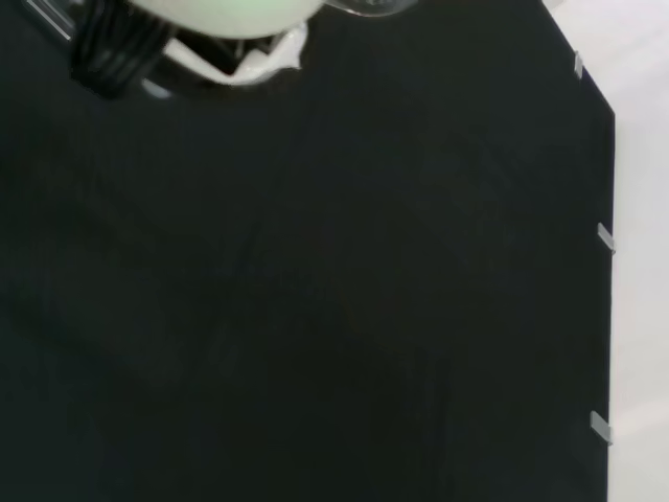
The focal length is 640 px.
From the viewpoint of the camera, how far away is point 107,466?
30.7cm

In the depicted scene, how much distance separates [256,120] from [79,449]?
23.3cm

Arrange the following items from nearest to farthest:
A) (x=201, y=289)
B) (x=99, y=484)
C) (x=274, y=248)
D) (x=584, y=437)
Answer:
(x=99, y=484)
(x=201, y=289)
(x=274, y=248)
(x=584, y=437)

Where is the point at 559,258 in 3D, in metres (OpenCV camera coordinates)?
(0.252, 0.008, 0.727)

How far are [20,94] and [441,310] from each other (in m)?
0.352

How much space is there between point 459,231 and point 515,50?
0.305 m

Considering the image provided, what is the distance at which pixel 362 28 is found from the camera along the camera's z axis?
1.795ft

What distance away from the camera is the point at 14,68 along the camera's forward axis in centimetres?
31.9

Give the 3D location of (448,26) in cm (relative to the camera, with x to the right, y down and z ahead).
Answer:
(11.5, -23.2, 66.1)

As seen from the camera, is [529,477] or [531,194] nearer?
[529,477]

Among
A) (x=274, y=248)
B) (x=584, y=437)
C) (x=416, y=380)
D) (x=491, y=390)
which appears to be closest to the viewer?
(x=274, y=248)

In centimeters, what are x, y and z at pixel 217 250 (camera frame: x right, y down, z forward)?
(-7.2, -0.1, 38.3)

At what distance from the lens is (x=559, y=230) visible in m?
0.744

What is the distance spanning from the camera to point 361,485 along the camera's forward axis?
424 millimetres

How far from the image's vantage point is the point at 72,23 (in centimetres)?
34.7

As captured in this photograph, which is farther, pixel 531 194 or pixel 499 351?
pixel 531 194

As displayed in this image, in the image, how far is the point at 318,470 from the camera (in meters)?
0.401

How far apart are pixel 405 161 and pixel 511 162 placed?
0.197 m

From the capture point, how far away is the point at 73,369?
30.6 centimetres

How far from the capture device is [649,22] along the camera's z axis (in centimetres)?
92.1

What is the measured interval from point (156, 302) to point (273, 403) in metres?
0.097

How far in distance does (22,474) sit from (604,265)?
72.3 centimetres

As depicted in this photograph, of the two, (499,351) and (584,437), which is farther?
(584,437)
